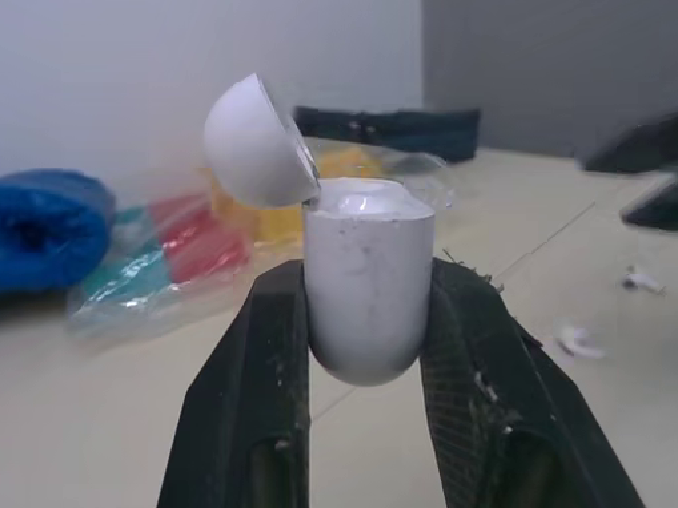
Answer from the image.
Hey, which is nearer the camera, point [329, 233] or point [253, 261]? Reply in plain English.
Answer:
point [329, 233]
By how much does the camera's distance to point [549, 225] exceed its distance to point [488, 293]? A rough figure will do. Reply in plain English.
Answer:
It's 44 cm farther away.
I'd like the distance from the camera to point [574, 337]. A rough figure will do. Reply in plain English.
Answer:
Around 35 cm.
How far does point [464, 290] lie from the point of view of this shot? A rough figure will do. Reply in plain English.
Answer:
The camera is 8 cm from point [464, 290].
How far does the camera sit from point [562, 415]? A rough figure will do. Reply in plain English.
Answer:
Its depth is about 6 cm.
